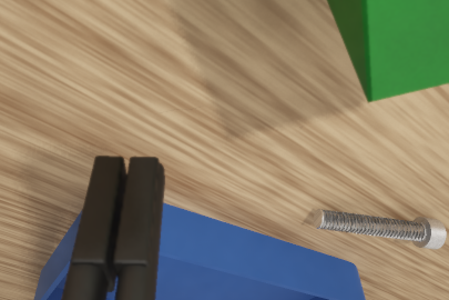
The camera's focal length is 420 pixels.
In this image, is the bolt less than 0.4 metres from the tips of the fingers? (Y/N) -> Y.
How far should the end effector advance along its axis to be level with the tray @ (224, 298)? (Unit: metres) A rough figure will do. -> Approximately 0.07 metres.
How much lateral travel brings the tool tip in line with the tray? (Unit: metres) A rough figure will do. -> 0.04 metres to the right, approximately.
